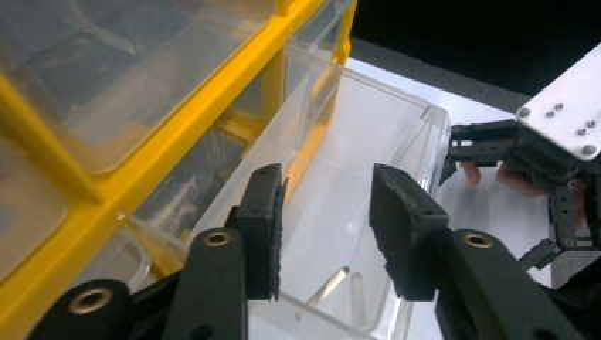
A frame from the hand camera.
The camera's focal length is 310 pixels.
Question: What's the depth of the small metal pin seen at column 326, row 285 in this frame? Roughly is fine. Say it as you would aloud.
Answer: Two hundred ninety-five millimetres.

Question: How far does pixel column 506, row 159 lie from the point of view of this shot? Roughly is fine. Say it as you would aloud.
Answer: Two hundred seventy-two millimetres.

Question: What is the depth value of pixel column 512, row 248? Roughly is fine. Say it as you would aloud.
Answer: Three hundred thirty-two millimetres.

Question: Is the camera more than 300 millimetres away from pixel column 158, row 125? Yes or no?
Answer: No.

Question: How far is pixel column 464, row 261 from where the picture was taken? Roughly is fine. Say it as you would aloud.
Answer: Sixty-two millimetres.

Question: Which is at a greater distance from the camera, pixel column 474, row 194 or pixel column 434, row 214?
Answer: Pixel column 474, row 194.

Question: What's the range from the camera to pixel column 417, row 244? Roughly is fine. Say it as you would aloud.
Answer: Seventy-four millimetres.

